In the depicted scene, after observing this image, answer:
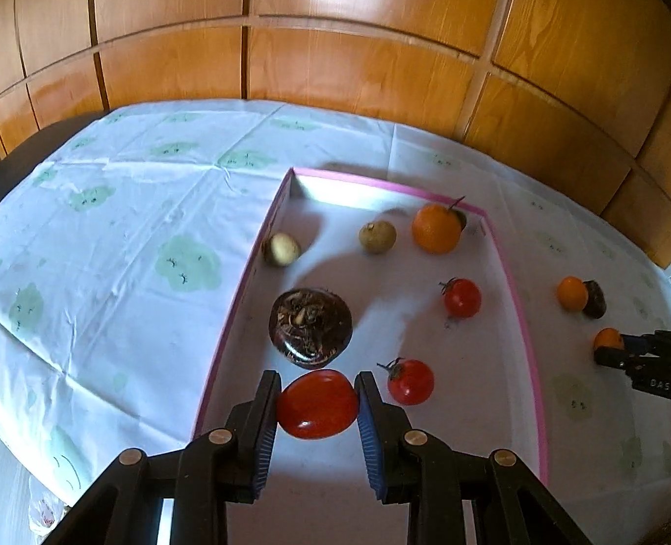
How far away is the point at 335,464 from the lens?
13.4 centimetres

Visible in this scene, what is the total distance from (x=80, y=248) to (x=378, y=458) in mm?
292

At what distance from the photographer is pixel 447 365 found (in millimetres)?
183

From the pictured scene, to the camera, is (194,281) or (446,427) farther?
(194,281)

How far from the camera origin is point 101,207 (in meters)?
0.24

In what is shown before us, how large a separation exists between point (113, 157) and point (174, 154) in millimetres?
107

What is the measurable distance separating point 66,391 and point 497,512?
0.750ft

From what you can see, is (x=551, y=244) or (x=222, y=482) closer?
(x=222, y=482)

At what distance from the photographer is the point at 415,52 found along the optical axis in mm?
368

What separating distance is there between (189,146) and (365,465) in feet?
1.24

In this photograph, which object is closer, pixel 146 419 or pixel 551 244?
pixel 146 419

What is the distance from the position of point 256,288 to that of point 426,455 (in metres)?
0.16

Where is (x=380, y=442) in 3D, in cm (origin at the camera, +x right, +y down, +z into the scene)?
(1.3, 4.4, 7.0)

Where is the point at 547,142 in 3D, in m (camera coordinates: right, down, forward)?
(0.383, -0.243, 0.409)

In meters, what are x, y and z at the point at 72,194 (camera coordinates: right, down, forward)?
(-0.316, -0.106, 0.254)

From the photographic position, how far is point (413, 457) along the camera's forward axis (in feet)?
0.21

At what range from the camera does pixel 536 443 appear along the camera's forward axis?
12.8cm

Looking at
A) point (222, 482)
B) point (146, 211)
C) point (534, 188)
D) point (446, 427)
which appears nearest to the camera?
point (222, 482)

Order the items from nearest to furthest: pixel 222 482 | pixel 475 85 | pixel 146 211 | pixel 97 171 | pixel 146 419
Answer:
pixel 222 482, pixel 146 419, pixel 146 211, pixel 97 171, pixel 475 85

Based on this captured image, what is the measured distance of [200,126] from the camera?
0.36 metres

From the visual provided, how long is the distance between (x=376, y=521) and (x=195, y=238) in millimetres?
237

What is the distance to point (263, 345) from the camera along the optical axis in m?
0.17

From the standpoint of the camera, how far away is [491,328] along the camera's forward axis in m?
0.21
